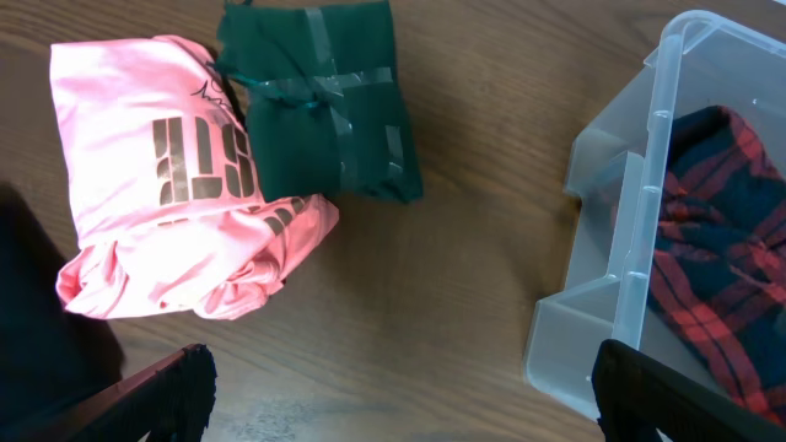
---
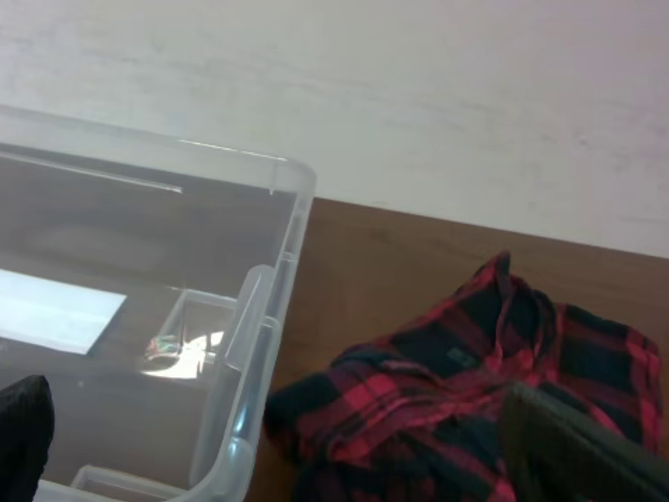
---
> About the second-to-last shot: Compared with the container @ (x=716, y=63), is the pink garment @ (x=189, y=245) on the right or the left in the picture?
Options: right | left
left
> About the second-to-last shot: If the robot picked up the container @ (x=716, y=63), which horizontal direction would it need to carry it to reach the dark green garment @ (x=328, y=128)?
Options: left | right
left
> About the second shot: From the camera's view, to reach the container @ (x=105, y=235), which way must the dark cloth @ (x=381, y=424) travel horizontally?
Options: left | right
left
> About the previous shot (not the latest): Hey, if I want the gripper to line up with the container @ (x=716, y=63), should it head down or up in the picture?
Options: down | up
up
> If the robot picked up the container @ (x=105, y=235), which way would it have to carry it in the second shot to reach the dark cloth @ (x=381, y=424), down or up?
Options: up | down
down
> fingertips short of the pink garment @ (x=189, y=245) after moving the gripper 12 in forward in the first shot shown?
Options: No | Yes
No
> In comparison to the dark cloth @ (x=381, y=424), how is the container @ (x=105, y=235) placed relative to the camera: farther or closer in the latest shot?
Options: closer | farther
farther
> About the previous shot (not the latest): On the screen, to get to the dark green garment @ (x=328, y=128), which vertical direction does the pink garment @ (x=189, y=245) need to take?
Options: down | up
up
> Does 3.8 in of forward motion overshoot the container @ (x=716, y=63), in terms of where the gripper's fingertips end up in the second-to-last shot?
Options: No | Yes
No
